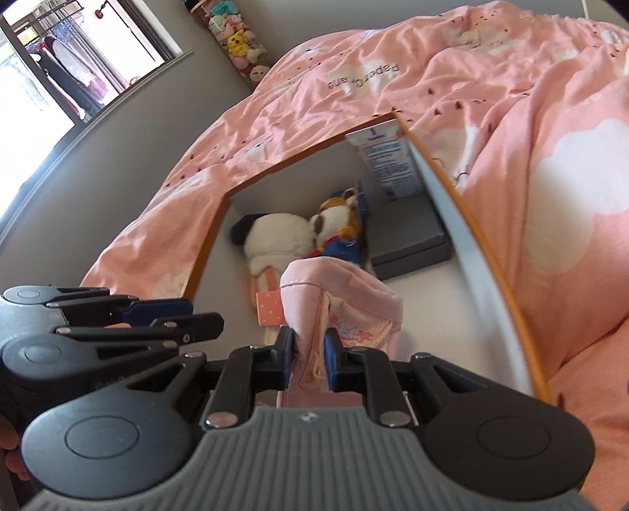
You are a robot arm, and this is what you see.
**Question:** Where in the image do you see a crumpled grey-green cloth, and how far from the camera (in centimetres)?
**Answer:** I can't answer that: there isn't a crumpled grey-green cloth in the photo.

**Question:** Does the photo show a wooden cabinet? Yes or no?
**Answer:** no

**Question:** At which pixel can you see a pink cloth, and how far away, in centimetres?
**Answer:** (341, 310), 15.9 cm

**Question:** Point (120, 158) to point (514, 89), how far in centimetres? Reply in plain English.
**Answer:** 169.7 cm

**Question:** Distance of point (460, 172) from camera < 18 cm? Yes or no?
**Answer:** no

